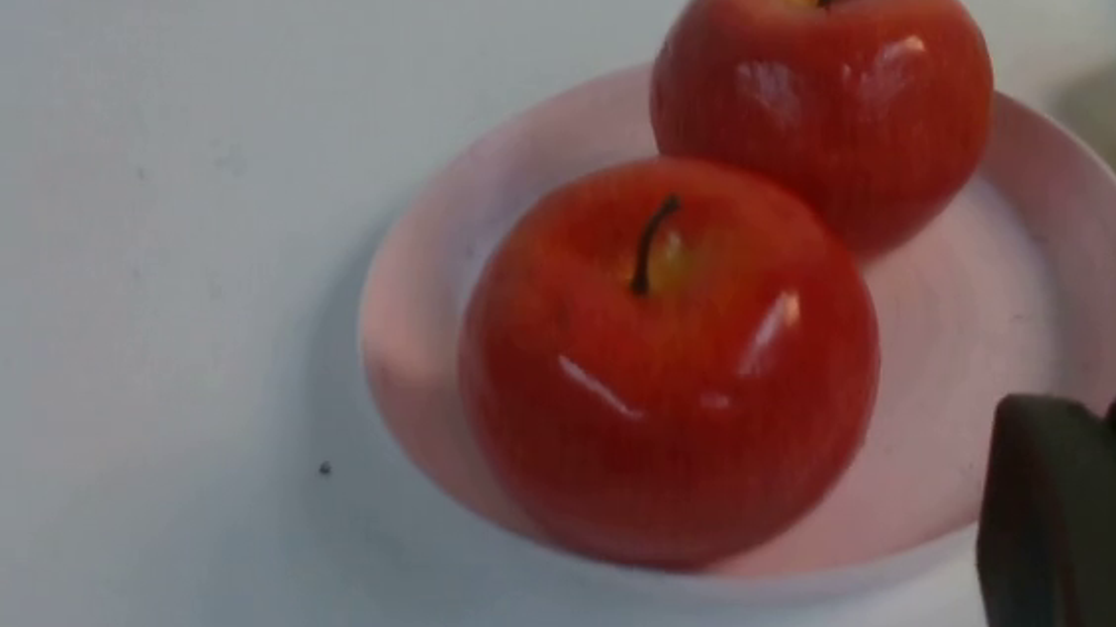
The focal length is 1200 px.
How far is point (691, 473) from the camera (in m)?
0.21
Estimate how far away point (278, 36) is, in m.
0.44
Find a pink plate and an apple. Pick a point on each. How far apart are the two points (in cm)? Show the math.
Pink plate: pixel (1022, 293), depth: about 29.3 cm
Apple: pixel (669, 345), depth: about 20.8 cm
Gap across the image: about 8.9 cm
Depth gap = 29.3 - 20.8 = 8.5 cm
Distance = sqrt(gap across the image^2 + depth gap^2) = sqrt(8.9^2 + 8.5^2) = 12.3 cm
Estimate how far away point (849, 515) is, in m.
0.25
